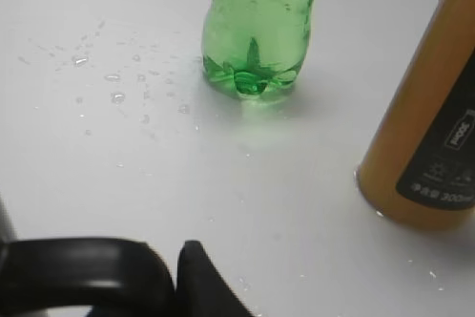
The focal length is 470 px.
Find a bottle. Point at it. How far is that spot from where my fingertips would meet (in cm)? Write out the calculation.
Where the fingertips would meet: pixel (167, 279), depth ≈ 12.1 cm
Bottle: pixel (256, 40), depth ≈ 24.7 cm
Ahead = object depth - fingertip depth = 24.7 - 12.1 = 12.6 cm
Right of the fingertips ≈ 4.5 cm
Down from the fingertips ≈ -9.9 cm
Distance = √(ahead² + right² + down²) = √(12.6² + 4.5² + (-9.9)²) = 16.6 cm
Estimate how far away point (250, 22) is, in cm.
24.1
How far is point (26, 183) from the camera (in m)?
0.215
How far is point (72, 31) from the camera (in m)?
0.320
